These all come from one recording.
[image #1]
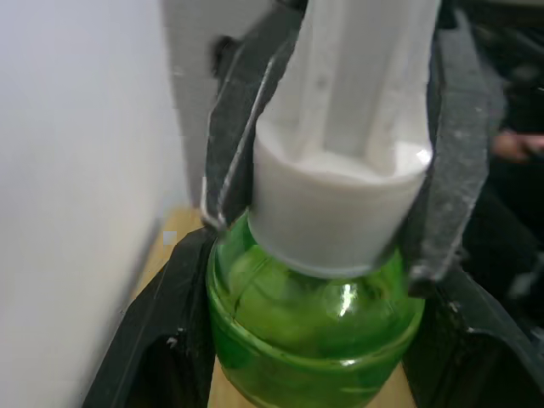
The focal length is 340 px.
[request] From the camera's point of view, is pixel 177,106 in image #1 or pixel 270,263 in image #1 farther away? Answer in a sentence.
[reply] That's pixel 177,106 in image #1.
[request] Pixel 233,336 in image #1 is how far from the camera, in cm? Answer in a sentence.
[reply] Its depth is about 6.3 centimetres.
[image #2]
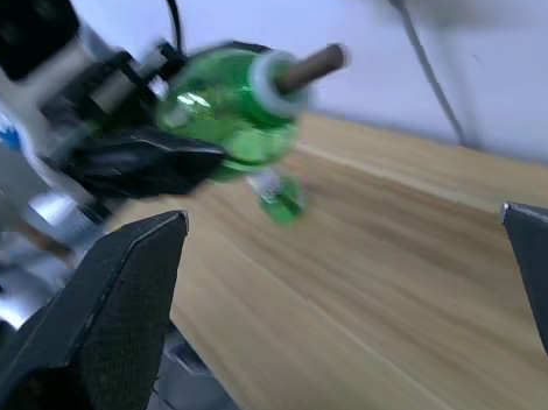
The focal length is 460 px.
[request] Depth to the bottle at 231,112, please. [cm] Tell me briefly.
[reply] Looks like 17.6 centimetres.
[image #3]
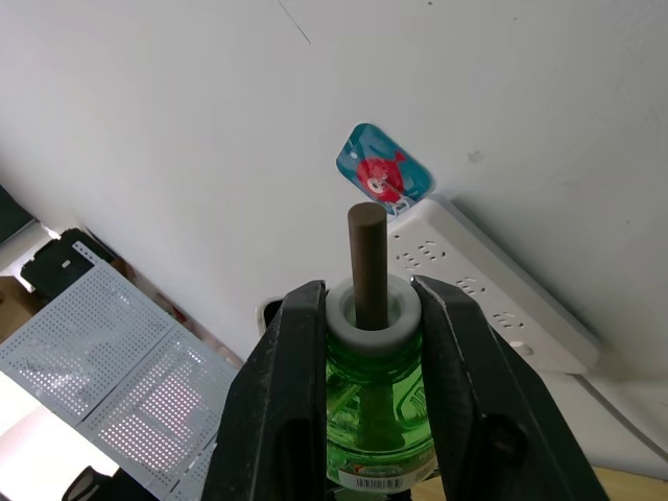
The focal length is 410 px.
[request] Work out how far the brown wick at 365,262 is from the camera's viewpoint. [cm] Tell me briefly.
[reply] About 7.9 centimetres from the camera.
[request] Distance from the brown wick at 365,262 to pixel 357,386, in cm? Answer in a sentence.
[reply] My estimate is 2.8 centimetres.
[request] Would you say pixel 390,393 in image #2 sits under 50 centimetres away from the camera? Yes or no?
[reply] yes
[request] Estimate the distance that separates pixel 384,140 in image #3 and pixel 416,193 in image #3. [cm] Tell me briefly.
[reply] Close to 4.9 centimetres.
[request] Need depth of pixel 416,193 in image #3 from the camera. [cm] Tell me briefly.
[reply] About 31.9 centimetres from the camera.
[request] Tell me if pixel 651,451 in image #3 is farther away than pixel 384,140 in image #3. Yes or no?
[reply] yes
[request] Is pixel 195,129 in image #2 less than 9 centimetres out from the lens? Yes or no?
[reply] no
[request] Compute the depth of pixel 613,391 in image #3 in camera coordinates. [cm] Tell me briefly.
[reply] Estimated at 34.6 centimetres.
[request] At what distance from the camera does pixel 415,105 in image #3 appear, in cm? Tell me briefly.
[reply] Close to 26.5 centimetres.
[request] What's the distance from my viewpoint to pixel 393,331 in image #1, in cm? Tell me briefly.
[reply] Around 6.3 centimetres.
